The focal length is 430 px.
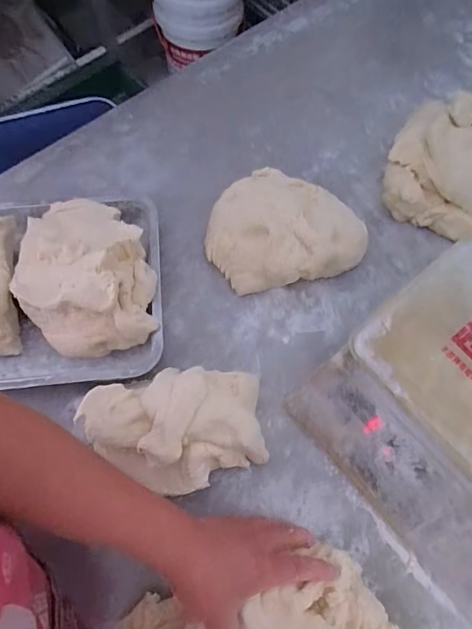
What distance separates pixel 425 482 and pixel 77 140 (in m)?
0.692

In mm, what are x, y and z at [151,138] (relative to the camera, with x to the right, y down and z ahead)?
(-135, -281, 693)

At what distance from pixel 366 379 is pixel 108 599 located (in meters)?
0.355

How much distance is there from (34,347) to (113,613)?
1.049ft

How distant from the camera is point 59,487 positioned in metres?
0.299

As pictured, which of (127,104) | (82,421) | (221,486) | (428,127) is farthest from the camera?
(127,104)

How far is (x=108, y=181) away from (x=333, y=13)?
55.1 cm

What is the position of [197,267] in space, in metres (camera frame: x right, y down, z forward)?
(-0.052, -0.066, 0.597)

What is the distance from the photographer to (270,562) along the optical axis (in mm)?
373

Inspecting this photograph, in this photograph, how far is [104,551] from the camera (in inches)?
17.73

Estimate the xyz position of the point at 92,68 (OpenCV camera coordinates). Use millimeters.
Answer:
(-525, -904, 1610)

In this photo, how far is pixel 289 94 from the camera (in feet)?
2.409

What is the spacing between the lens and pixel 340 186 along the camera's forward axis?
659 mm

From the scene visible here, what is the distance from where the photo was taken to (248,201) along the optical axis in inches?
22.57

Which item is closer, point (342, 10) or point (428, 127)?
point (428, 127)

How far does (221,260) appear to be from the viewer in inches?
22.58

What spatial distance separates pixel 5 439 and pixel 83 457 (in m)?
0.059

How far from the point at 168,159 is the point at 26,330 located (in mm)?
337

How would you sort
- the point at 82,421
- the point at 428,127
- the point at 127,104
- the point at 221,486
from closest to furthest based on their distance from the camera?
the point at 82,421 → the point at 221,486 → the point at 428,127 → the point at 127,104

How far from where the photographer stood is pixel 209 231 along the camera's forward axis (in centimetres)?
58.8

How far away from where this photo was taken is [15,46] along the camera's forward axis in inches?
62.75

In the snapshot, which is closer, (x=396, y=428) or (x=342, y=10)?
(x=396, y=428)

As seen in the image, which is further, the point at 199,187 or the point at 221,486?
the point at 199,187
